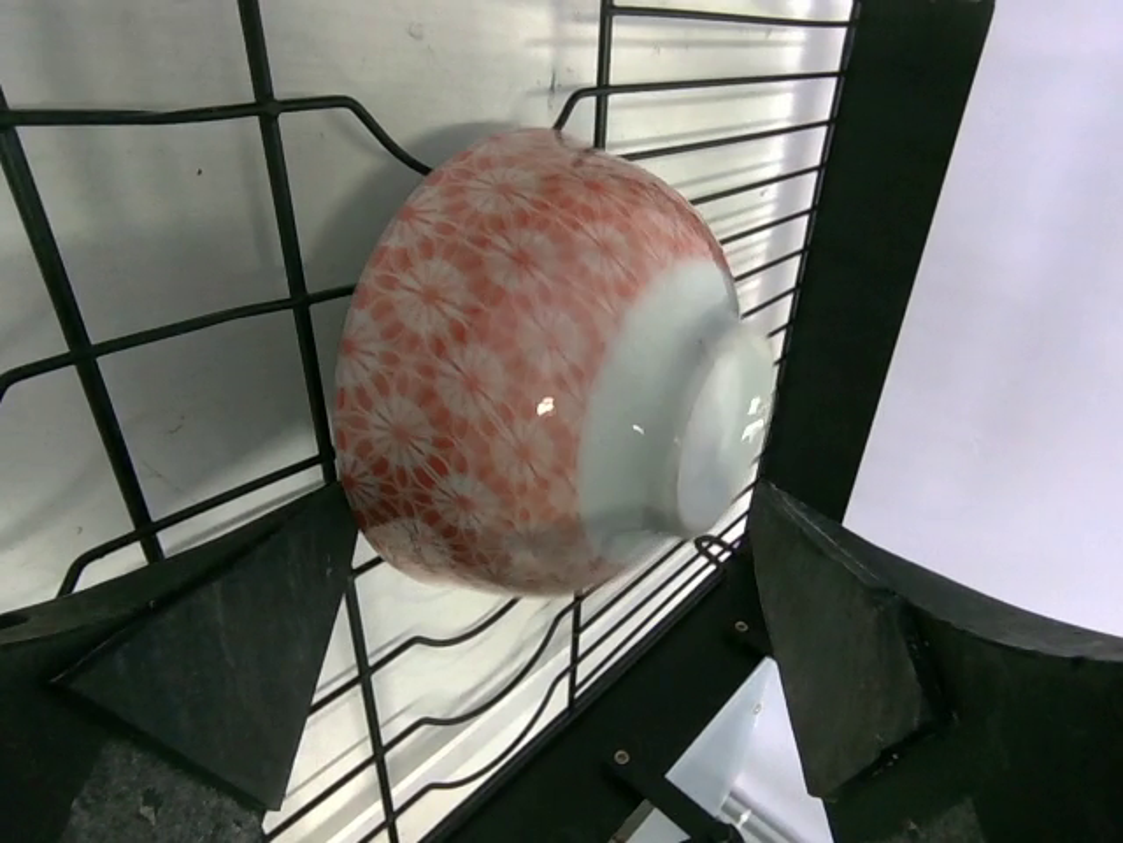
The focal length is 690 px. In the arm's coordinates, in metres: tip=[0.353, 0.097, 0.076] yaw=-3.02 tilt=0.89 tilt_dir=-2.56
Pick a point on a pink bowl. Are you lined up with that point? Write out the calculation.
Pink bowl: pixel (529, 369)
Going straight down, the gripper lands at: (550, 503)
Error right in the image ≈ -0.011 m
Error up in the image ≈ 0.038 m
Image right, in the arm's axes = (cos(yaw), sin(yaw)) = (cos(-3.02), sin(-3.02)) = (-0.993, -0.121)
Image up, in the arm's axes = (-sin(yaw), cos(yaw)) = (0.121, -0.993)
Move = error right * image right + error up * image up = -0.011 * (-0.993, -0.121) + 0.038 * (0.121, -0.993) = (0.016, -0.036) m
New position = tip + move = (0.353, 0.097) + (0.016, -0.036) = (0.369, 0.061) m
Length of the move = sqrt(0.016^2 + (-0.036)^2) = 0.039 m
Lined up (within 0.02 m)? 0.039 >= 0.02, so no
